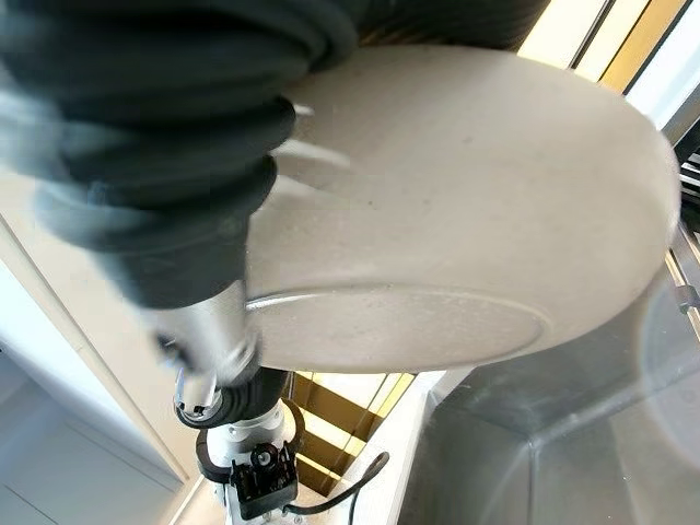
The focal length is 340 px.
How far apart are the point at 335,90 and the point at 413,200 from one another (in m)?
0.036

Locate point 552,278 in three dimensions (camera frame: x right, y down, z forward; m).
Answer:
(0.079, 0.000, 0.124)

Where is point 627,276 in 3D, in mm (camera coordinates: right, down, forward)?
(113, -1, 133)

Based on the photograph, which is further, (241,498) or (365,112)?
(241,498)

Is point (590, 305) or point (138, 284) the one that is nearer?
point (138, 284)

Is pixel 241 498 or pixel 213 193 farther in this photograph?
pixel 241 498

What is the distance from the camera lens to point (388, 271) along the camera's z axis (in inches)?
4.39

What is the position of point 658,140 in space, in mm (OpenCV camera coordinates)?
(97, -41, 102)

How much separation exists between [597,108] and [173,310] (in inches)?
4.95

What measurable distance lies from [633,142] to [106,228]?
132 millimetres

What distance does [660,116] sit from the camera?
0.385 metres

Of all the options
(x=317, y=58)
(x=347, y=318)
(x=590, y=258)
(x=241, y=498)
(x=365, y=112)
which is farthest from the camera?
(x=241, y=498)

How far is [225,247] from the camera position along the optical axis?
83mm

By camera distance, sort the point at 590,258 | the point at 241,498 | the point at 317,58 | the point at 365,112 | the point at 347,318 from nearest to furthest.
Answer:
the point at 317,58 → the point at 365,112 → the point at 590,258 → the point at 347,318 → the point at 241,498

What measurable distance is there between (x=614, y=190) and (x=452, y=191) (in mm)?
50

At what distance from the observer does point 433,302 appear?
0.154m

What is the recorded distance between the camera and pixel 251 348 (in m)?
0.150

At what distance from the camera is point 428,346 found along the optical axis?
0.634 feet

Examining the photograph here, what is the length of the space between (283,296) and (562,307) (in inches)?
4.44

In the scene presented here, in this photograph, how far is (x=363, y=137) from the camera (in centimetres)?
9.3

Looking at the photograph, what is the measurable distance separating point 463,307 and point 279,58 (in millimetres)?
126

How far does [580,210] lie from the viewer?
4.13 inches

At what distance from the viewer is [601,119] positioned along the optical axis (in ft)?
0.296
